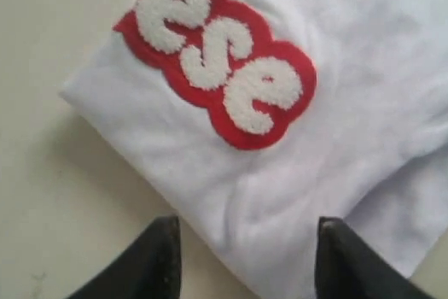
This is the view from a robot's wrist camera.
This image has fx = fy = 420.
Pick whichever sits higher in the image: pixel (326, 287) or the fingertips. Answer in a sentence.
The fingertips are higher in the image.
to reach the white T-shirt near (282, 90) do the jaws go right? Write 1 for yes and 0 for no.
1
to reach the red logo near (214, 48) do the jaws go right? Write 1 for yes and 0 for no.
0
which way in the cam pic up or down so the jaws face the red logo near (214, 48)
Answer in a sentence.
Shift up, then it points at the red logo near (214, 48).
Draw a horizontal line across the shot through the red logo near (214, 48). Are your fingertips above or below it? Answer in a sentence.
The fingertips appear below the red logo near (214, 48) in the shot.
